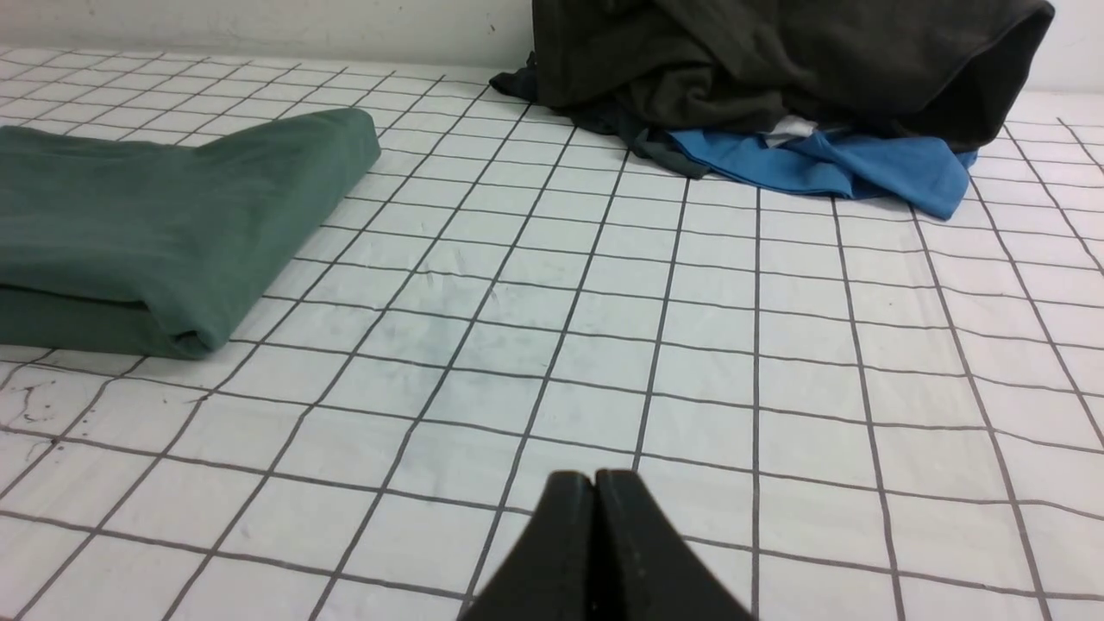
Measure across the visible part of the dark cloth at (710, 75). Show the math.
Physical span ≈ 35.4 cm
Opposite edges: (538, 75), (1026, 75)
Span in the image = 1026 - 538 = 488 px
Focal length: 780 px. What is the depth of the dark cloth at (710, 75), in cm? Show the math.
Distance = focal length · physical span / span in the image = 780 · 35.4 / 488 = 56.6 cm
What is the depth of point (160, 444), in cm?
32.9
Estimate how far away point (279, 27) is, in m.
0.761
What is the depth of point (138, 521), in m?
0.295
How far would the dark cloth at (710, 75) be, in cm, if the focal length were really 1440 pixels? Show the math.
Distance = focal length · physical span / span in the image = 1440 · 35.4 / 488 = 104.5 cm
